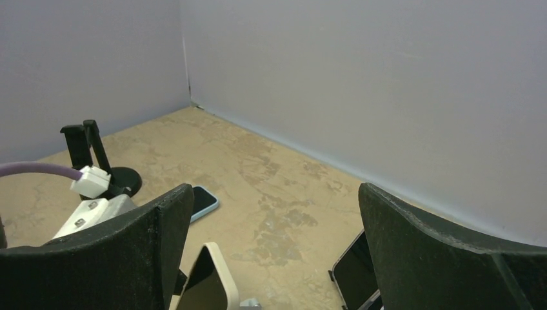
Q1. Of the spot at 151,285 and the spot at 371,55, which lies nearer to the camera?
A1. the spot at 151,285

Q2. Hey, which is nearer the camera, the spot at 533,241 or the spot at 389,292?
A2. the spot at 389,292

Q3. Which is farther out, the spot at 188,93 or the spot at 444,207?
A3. the spot at 188,93

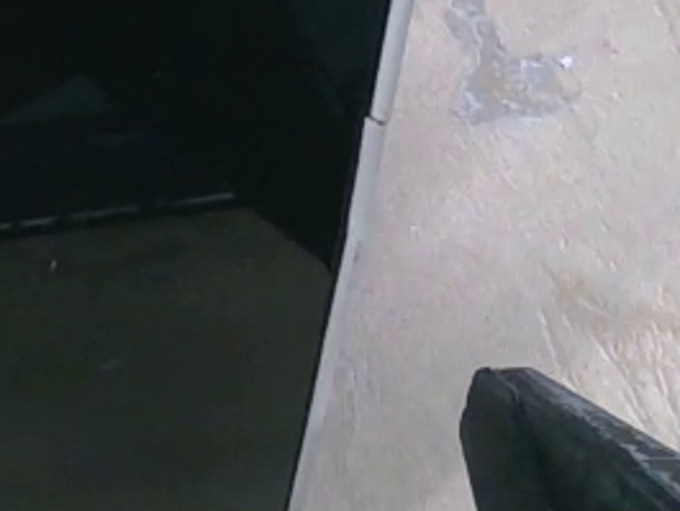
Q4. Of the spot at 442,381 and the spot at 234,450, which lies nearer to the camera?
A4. the spot at 234,450

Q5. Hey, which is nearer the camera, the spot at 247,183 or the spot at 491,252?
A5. the spot at 247,183

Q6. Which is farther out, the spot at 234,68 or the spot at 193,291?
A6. the spot at 193,291

